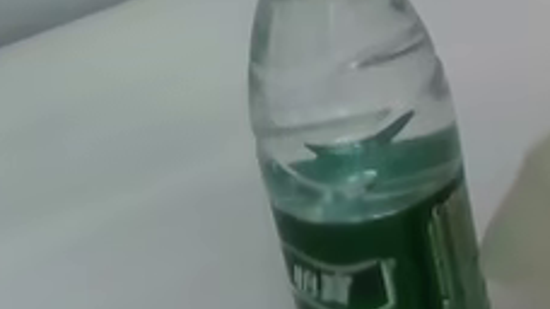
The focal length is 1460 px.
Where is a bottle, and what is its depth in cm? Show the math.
Location: (350, 112)
Opposite edges: (261, 170), (457, 129)
Apparent size = √((457 − 261)² + (170 − 129)²) = 200 px
True size ≈ 5.8 cm
Distance = focal length × true size ÷ apparent size = 1460 × 5.8 ÷ 200 = 42.3 cm
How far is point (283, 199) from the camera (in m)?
0.44
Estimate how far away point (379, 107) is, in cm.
41.5
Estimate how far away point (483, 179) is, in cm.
59.5
